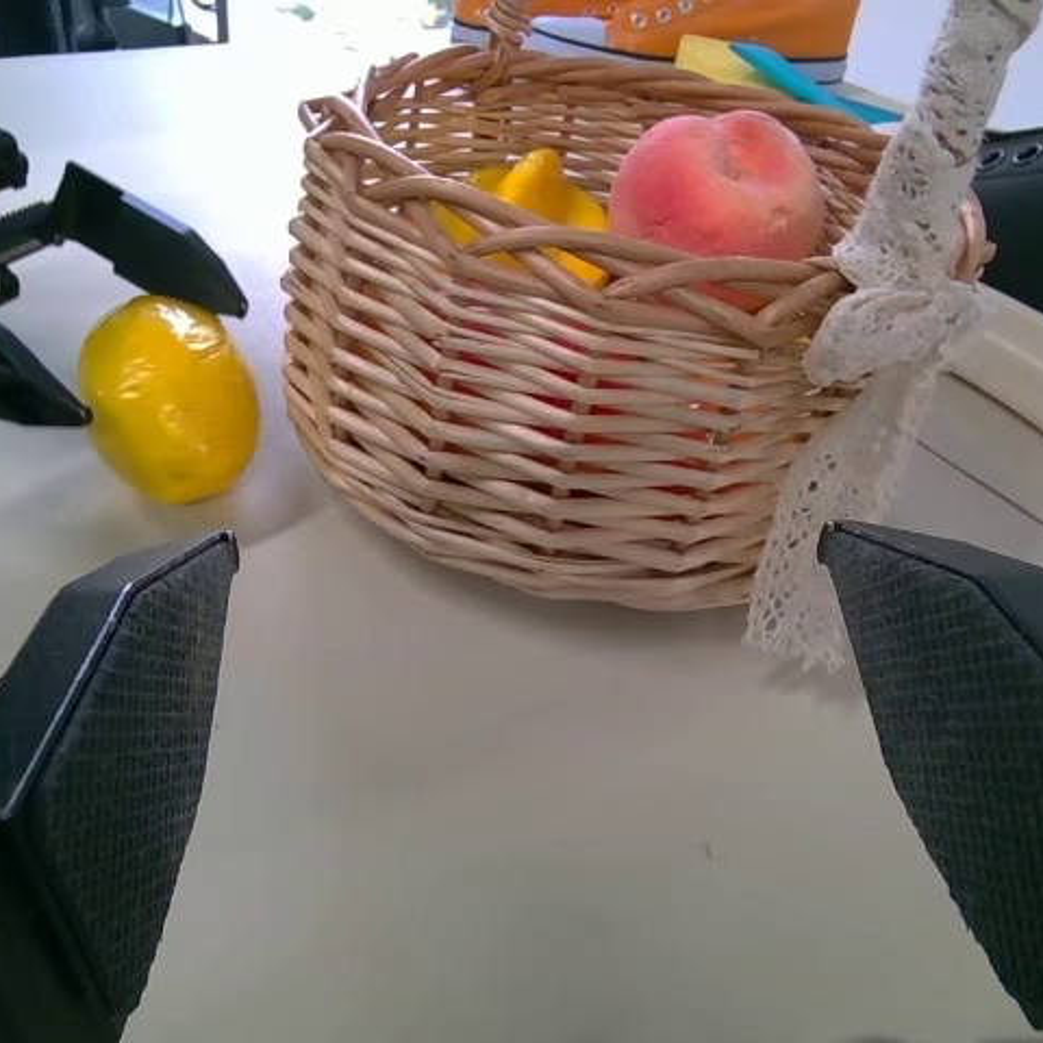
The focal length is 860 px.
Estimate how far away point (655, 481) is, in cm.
20.6
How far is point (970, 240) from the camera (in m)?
0.195
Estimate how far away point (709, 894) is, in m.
0.178
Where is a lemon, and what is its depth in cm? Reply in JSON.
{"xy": [170, 396], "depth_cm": 24.6}
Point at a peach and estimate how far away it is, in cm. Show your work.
Pixel: (715, 183)
Edges: (615, 177), (819, 188)
Span in the image = √((819 - 615)² + (188 - 177)²) = 204 px
True span ≈ 6.3 cm
Depth = focal length × true span / span in the image = 860 × 6.3 / 204 = 26.6 cm
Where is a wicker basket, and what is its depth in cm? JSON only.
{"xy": [574, 413], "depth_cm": 19.7}
